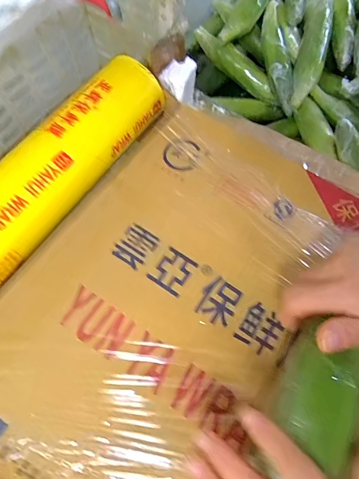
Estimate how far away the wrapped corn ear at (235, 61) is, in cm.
75.9
